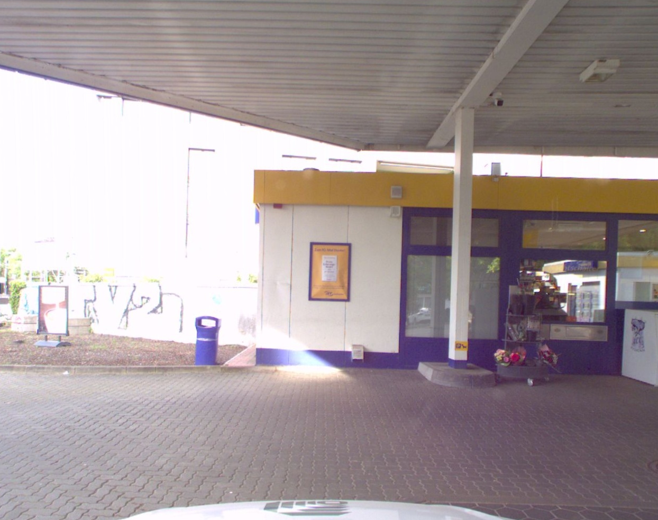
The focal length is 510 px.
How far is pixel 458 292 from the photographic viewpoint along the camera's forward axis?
849 centimetres

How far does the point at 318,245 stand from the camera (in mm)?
9430

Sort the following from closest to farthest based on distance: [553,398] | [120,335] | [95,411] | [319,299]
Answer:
[95,411] < [553,398] < [319,299] < [120,335]

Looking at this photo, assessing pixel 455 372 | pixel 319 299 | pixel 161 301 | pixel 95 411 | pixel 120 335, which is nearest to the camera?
pixel 95 411

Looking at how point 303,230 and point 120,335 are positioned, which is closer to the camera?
point 303,230

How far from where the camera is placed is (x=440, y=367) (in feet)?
27.9

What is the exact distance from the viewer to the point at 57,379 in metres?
8.55

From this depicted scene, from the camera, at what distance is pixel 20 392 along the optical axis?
7615 mm

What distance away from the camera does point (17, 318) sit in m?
18.3

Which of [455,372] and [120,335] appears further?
[120,335]

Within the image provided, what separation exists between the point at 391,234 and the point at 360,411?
13.2 ft

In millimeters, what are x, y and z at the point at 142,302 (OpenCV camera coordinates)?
(-6212, 1401, 16613)

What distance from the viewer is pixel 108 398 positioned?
23.2 feet

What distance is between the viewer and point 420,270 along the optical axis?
9.53 metres

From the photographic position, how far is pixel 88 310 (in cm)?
1842

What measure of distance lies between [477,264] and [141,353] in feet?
23.9

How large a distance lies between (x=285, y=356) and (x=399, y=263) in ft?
8.75

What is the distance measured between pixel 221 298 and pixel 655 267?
11.8 meters

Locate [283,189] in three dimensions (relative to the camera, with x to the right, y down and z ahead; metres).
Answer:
(-0.86, -1.24, 9.41)

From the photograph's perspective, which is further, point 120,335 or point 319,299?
point 120,335

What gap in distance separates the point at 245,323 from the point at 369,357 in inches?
223

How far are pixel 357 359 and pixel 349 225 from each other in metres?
2.42

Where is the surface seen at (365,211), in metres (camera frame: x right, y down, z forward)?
(0.64, -0.85, 9.49)
